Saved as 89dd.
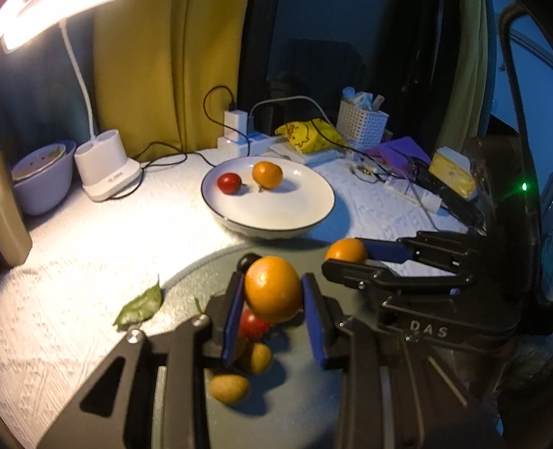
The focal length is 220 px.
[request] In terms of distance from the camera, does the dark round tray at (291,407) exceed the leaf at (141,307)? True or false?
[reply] false
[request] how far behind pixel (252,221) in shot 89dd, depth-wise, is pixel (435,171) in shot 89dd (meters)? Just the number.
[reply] 0.118
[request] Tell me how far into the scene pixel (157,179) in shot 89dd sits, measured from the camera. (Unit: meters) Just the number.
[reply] 0.320
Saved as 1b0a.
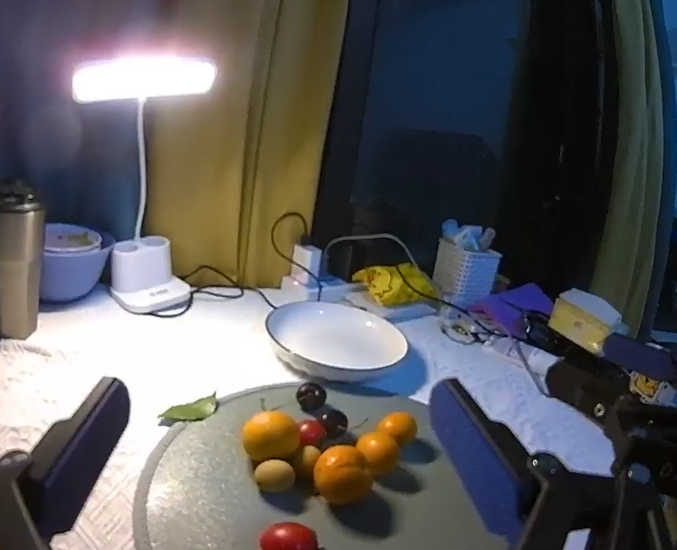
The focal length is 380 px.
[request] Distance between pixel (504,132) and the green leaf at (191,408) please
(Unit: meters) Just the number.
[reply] 1.051
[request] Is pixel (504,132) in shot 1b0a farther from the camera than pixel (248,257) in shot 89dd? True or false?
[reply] true
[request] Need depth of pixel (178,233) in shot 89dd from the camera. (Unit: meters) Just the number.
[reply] 0.240
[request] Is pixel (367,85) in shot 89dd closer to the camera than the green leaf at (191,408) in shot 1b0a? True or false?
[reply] false
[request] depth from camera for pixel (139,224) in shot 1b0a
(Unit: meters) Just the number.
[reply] 0.472
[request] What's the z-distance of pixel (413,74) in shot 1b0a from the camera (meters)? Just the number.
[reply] 0.707
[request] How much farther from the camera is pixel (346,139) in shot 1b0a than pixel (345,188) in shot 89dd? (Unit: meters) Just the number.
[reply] 0.301
